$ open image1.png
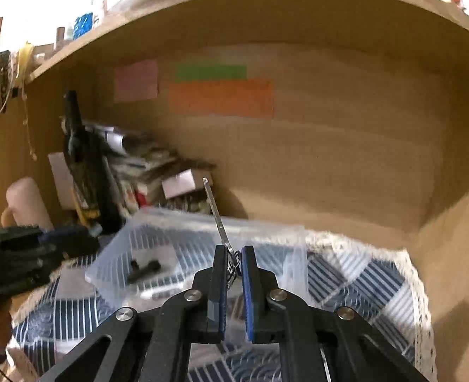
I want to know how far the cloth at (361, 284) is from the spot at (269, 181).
around 24.1 centimeters
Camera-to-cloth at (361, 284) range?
around 27.2 centimeters
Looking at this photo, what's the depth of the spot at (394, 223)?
around 32.4 centimeters
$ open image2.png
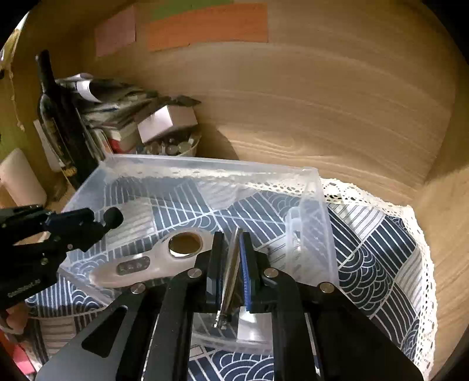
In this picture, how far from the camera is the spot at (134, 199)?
around 24.3 centimeters
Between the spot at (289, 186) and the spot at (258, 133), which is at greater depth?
the spot at (258, 133)
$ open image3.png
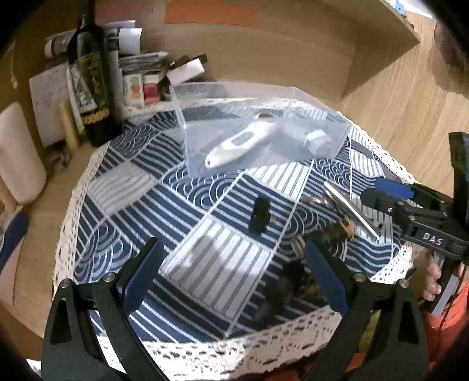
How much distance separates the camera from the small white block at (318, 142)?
around 23.8 centimeters
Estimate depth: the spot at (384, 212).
around 13.0 centimeters
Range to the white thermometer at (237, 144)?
around 19.0 centimeters
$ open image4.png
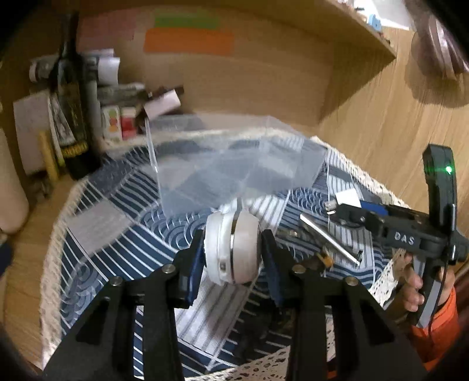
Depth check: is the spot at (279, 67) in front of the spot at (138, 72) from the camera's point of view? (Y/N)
N
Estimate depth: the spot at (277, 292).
around 6.5 centimeters
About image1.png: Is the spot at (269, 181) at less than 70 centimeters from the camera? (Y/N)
Y
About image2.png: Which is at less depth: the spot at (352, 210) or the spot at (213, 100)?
the spot at (352, 210)
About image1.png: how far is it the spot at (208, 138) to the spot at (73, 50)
around 28.8 centimeters
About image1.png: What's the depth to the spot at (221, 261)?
around 10.7 centimeters
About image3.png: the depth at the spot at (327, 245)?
around 15.7 centimeters
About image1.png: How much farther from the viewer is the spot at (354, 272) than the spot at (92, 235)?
around 10.6 centimeters
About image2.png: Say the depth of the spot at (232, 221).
around 21.6 centimeters
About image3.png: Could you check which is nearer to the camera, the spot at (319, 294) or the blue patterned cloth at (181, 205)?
the spot at (319, 294)
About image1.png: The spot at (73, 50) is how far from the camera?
around 16.4 centimeters
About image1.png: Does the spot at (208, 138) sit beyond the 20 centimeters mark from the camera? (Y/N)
Y
